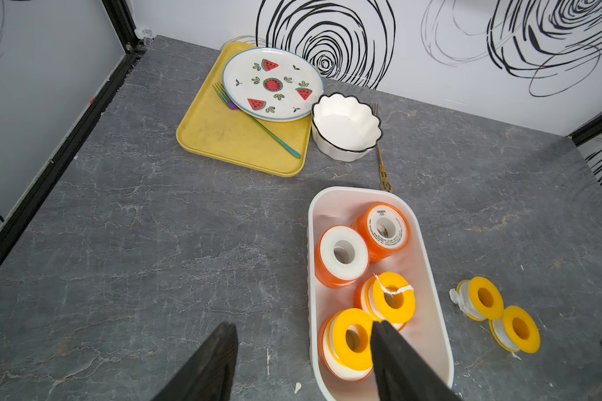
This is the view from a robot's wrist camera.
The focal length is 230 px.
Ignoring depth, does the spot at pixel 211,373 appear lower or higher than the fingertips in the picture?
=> lower
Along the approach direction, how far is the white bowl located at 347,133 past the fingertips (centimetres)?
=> 41.4
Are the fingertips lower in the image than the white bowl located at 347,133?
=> yes
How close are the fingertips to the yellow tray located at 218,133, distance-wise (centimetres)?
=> 38.8
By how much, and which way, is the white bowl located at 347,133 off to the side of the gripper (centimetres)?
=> right 9.1
